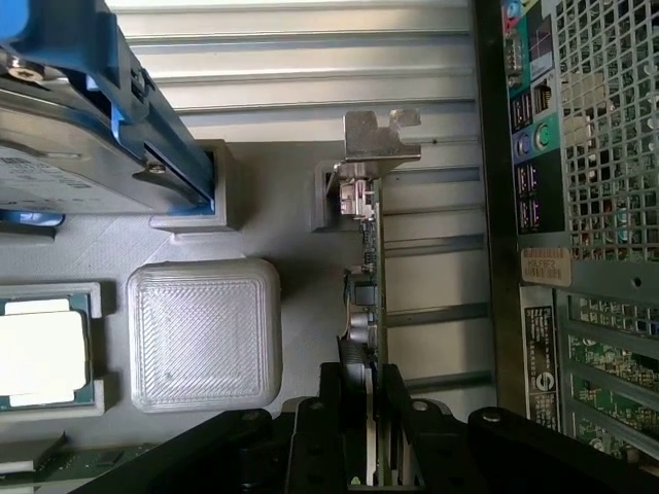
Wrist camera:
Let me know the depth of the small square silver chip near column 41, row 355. 7.4 inches
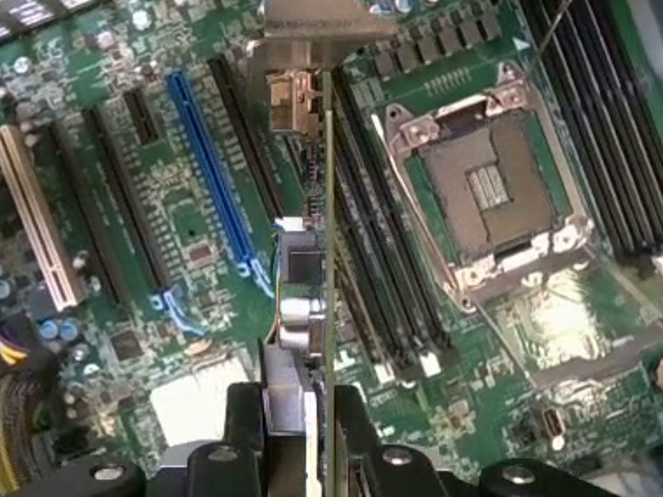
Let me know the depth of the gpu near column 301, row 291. 5.9 inches
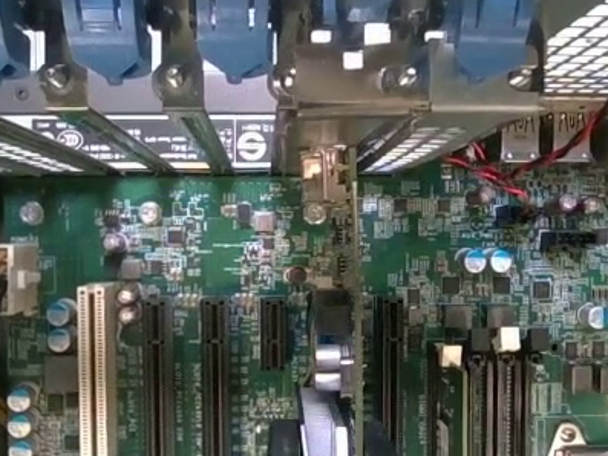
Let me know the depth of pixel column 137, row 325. 8.3 inches
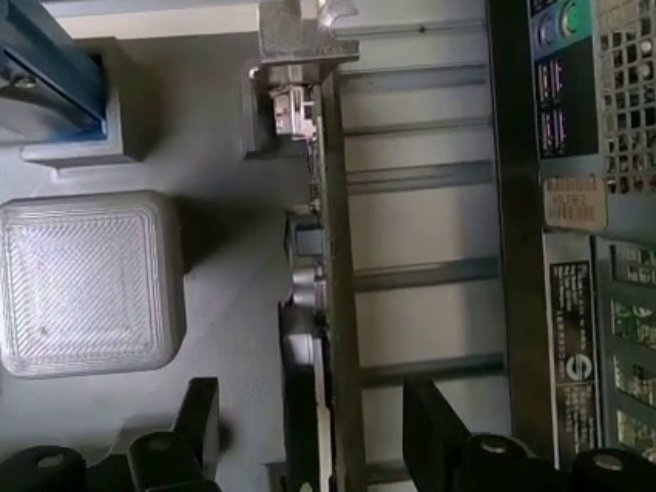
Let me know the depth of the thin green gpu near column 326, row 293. 6.3 inches
